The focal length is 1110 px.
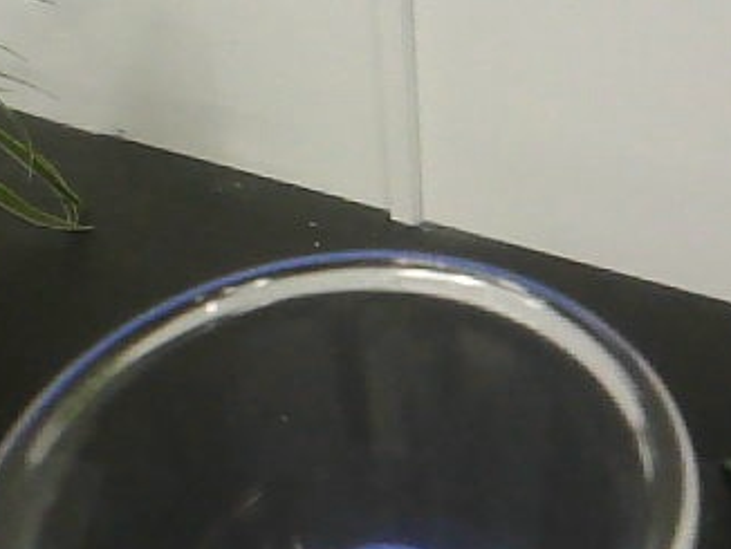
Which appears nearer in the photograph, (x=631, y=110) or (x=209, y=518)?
(x=209, y=518)

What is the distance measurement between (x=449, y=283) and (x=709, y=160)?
0.72 meters

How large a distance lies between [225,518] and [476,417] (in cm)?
2.8

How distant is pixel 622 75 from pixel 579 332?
73.4cm

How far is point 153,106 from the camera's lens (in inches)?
46.46

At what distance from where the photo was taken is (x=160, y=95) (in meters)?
1.17

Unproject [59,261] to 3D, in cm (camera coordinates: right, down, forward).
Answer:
(-26.8, -1.2, 97.2)

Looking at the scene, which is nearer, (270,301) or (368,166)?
(270,301)

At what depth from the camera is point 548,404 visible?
112mm

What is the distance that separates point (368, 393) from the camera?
0.389ft

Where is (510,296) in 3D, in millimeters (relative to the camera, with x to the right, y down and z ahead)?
(15, 2, 114)

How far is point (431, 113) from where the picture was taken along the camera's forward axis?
941mm

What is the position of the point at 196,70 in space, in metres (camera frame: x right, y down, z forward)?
(-0.170, -0.206, 1.114)

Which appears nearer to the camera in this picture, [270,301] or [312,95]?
[270,301]

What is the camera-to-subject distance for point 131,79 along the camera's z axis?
3.889 feet

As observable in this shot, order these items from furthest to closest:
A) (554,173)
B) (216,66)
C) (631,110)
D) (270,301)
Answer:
(216,66) > (554,173) > (631,110) > (270,301)

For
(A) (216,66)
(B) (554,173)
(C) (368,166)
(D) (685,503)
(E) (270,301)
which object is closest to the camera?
(D) (685,503)

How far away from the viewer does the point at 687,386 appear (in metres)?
0.74

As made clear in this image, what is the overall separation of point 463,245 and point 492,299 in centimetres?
83.5

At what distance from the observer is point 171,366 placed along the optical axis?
113 millimetres

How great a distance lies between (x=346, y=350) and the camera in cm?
11.8
